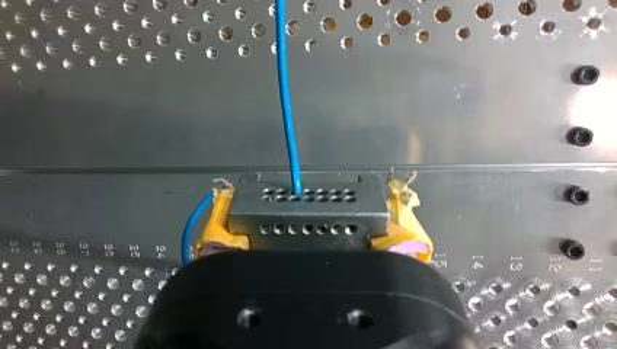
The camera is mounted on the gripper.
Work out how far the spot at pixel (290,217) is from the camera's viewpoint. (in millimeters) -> The spot at pixel (290,217) sits about 118 mm away.
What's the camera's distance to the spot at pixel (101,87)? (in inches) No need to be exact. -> The depth is 12 in.
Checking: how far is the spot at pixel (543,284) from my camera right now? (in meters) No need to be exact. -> Around 0.26 m.
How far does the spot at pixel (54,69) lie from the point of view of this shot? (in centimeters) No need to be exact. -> I'd say 30 cm.
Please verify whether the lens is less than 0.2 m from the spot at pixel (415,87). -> nope
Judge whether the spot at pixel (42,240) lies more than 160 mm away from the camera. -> yep
